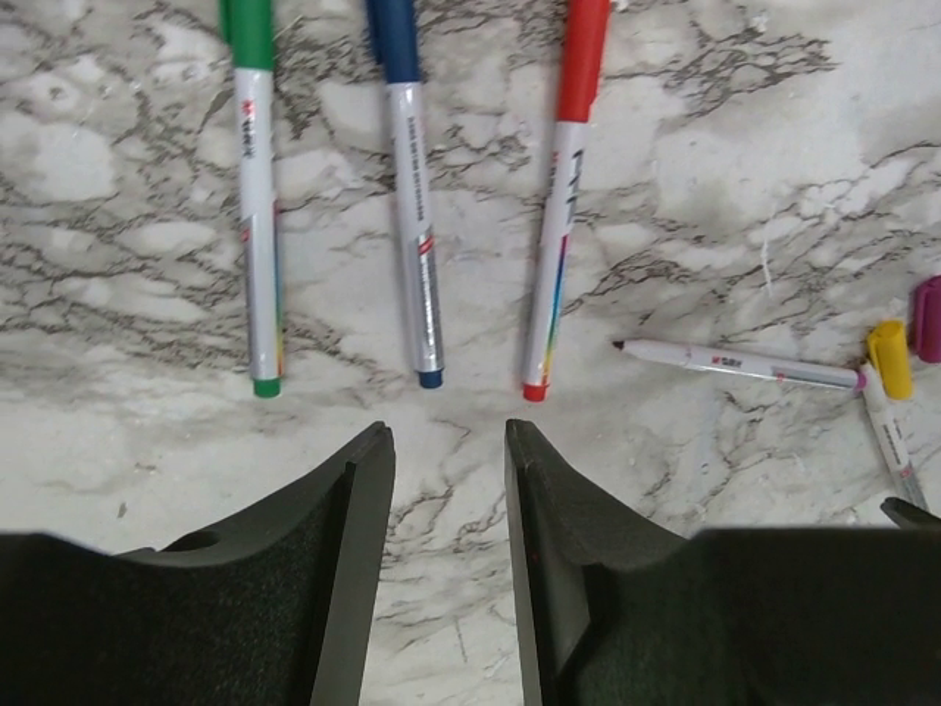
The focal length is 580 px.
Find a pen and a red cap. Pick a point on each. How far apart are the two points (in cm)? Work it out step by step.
Pen: pixel (393, 33), depth ~ 16.1 cm
Red cap: pixel (585, 28), depth ~ 17.4 cm
Gap across the image ~ 5.7 cm
Depth gap = 17.4 - 16.1 = 1.3 cm
Straight-line distance = sqrt(gap across the image**2 + depth gap**2) = sqrt(5.7**2 + 1.3**2) = 5.8 cm
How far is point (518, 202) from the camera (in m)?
0.198
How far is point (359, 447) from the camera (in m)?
0.121
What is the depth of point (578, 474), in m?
0.104
